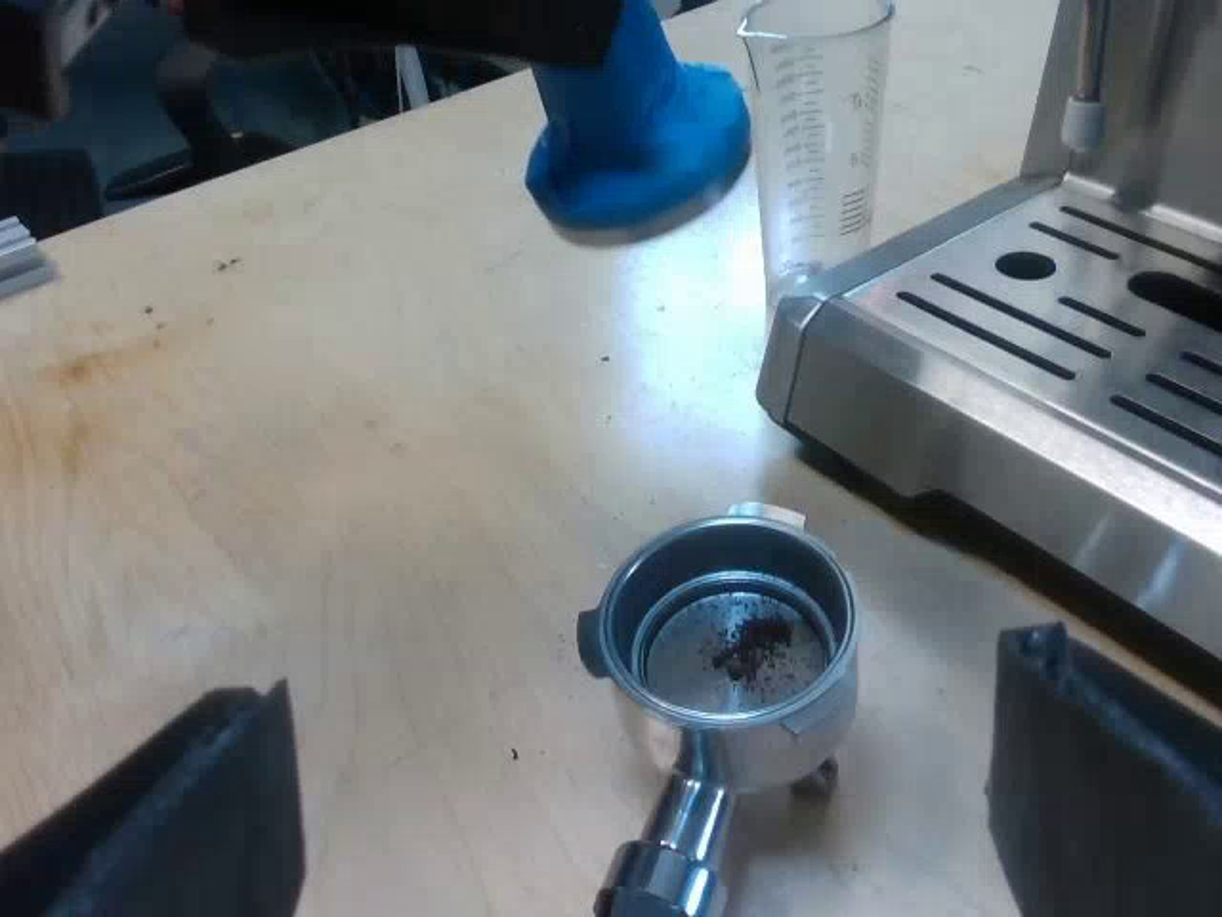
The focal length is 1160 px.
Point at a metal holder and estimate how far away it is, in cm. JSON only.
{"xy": [722, 629], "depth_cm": 27.9}
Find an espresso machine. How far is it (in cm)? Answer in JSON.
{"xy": [1016, 358], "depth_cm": 34.0}
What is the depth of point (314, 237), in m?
0.57
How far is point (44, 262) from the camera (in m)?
0.57
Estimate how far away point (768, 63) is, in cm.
40.8
